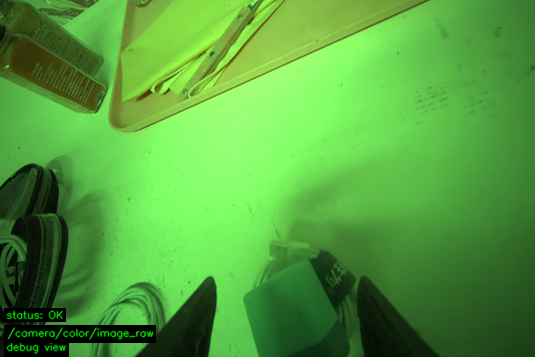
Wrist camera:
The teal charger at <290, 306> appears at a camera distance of 0.10 m.
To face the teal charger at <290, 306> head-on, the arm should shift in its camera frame down.
